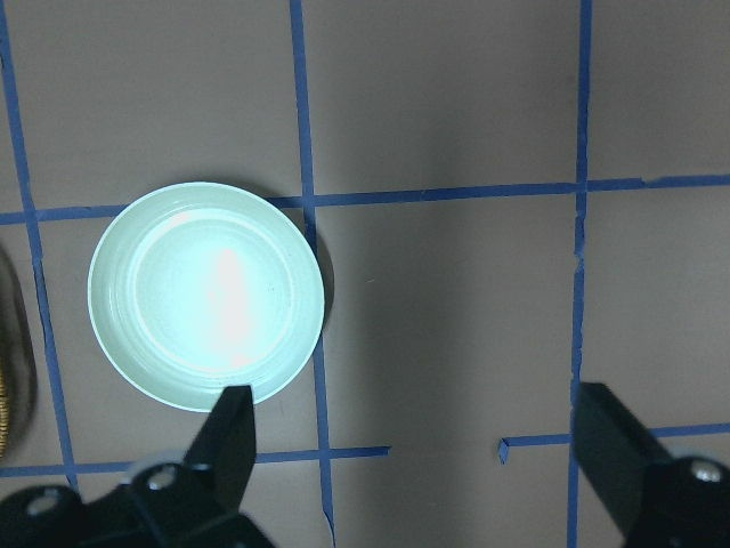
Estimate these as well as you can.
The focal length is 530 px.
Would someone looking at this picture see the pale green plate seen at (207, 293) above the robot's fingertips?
yes

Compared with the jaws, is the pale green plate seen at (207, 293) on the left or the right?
left

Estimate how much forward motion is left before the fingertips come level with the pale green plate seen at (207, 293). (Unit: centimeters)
30.0

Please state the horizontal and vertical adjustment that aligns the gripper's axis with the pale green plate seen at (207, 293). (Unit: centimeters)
left 16.4, down 4.4

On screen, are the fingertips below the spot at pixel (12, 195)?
yes

